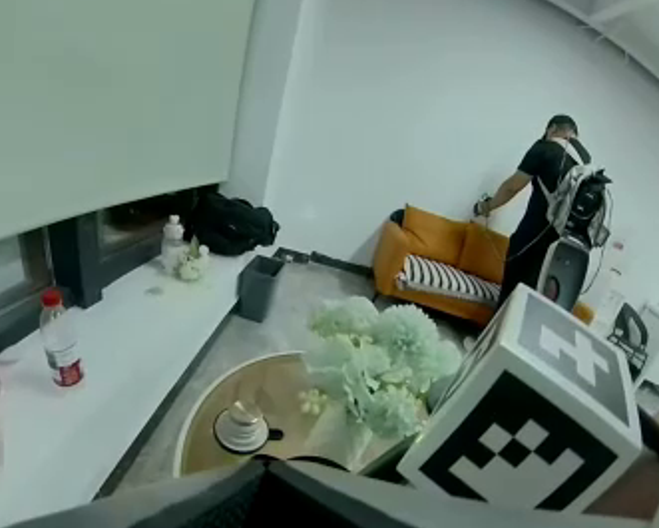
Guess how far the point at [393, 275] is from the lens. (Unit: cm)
Approximately 211.5 centimetres
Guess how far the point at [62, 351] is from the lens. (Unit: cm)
Approximately 38.5 centimetres
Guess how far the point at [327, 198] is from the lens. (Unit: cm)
Approximately 265.0 centimetres
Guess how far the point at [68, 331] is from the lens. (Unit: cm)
Approximately 39.8 centimetres
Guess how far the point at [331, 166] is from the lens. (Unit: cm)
Approximately 255.8 centimetres
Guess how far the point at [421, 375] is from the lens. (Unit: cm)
Approximately 24.2 centimetres
